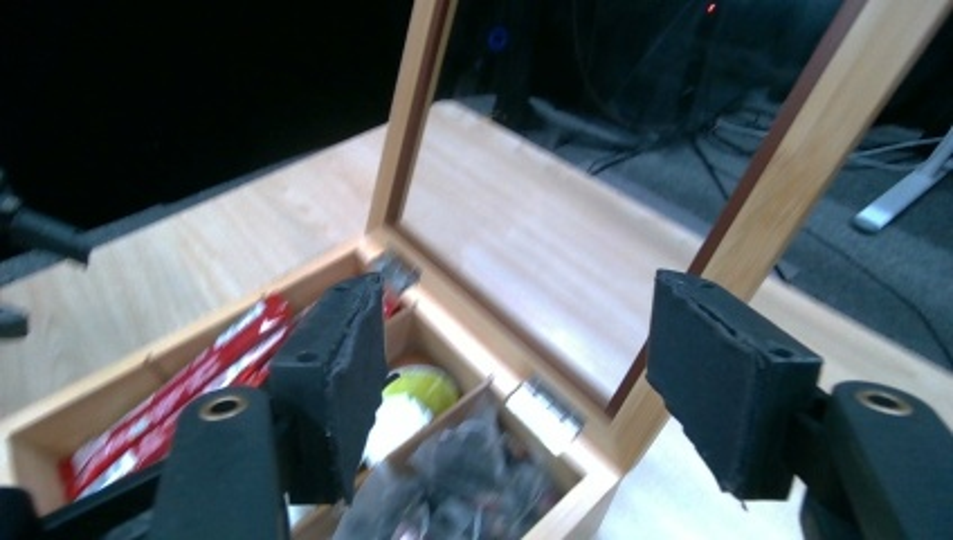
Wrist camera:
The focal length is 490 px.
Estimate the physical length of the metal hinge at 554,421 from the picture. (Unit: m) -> Approximately 0.037 metres.
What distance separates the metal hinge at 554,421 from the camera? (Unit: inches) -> Approximately 9.6 inches.
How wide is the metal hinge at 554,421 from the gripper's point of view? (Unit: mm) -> Approximately 21 millimetres.
